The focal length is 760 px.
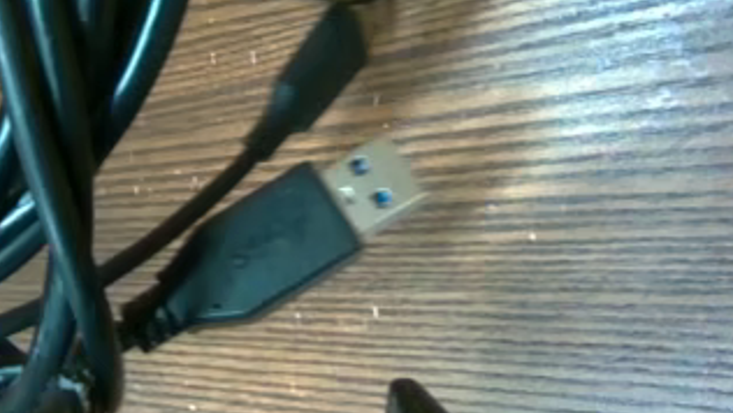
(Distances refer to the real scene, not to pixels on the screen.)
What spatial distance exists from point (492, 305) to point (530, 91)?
48 mm

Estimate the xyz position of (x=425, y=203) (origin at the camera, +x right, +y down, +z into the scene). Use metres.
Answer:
(0.013, -0.001, 0.177)

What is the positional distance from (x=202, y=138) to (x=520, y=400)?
0.101 m

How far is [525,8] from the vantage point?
16.0cm

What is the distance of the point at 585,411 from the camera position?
17.1 cm

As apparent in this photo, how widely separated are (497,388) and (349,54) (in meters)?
0.083

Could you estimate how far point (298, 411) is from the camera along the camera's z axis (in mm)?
203

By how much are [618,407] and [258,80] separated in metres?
0.110

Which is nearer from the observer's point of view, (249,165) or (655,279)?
(655,279)

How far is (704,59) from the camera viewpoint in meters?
0.149

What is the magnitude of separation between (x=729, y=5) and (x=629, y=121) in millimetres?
27

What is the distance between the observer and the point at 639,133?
15.6 centimetres

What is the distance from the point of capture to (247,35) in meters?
0.189

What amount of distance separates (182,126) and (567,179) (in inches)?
4.00

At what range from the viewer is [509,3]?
16.1 centimetres

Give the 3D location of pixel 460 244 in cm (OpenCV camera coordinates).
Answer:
(2.0, 0.8, 17.5)

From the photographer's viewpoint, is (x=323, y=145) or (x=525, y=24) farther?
(x=323, y=145)

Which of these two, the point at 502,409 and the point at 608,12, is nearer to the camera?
the point at 608,12

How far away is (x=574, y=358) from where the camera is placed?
170mm

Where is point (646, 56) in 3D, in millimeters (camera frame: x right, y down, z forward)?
(53, -29, 153)

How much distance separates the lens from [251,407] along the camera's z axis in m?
0.209
